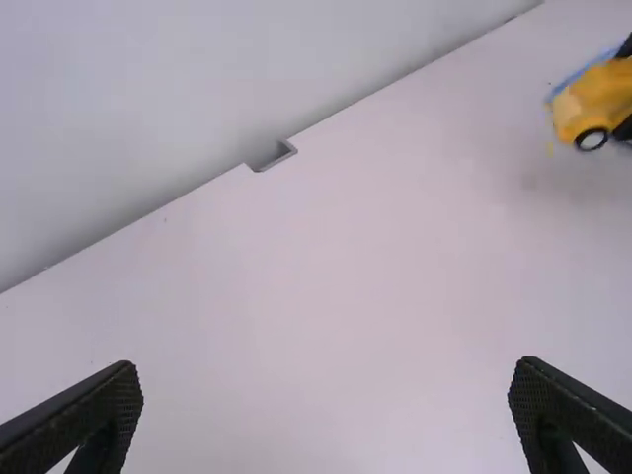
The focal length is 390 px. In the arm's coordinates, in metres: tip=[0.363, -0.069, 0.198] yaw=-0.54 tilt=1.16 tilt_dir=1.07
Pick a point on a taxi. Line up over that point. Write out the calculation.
Taxi: at (592, 107)
Spot straight below the gripper: below the picture
Error right in the picture ≈ 0.223 m
Error up in the picture ≈ 0.266 m
Picture right, in the arm's axes = (cos(yaw), sin(yaw)) = (cos(-0.54), sin(-0.54)) = (0.858, -0.514)
Picture up, in the arm's axes = (-sin(yaw), cos(yaw)) = (0.514, 0.858)
Move = error right × picture right + error up × picture up = 0.223 × (0.858, -0.514) + 0.266 × (0.514, 0.858) = (0.328, 0.114) m
Target = tip + move = (0.363, -0.069) + (0.328, 0.114) = (0.691, 0.045) m
Length of the move = √(0.328² + 0.114²) = 0.347 m
Lined up already (within 0.02 m)? 0.347 ≥ 0.02, so no
